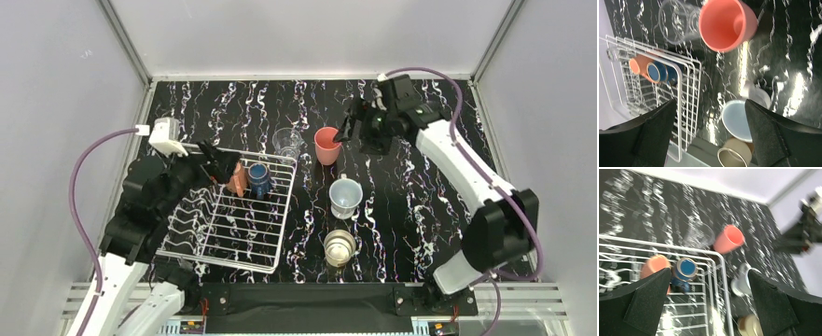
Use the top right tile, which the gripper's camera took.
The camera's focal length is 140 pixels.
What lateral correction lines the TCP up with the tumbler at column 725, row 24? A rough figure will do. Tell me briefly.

About 30 mm right, I think.

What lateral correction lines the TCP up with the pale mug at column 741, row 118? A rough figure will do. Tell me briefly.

About 66 mm right, I think.

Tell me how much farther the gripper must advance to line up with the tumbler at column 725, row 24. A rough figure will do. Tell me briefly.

180 mm ahead.

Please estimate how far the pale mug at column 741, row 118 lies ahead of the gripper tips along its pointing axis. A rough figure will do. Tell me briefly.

That'd be 53 mm.

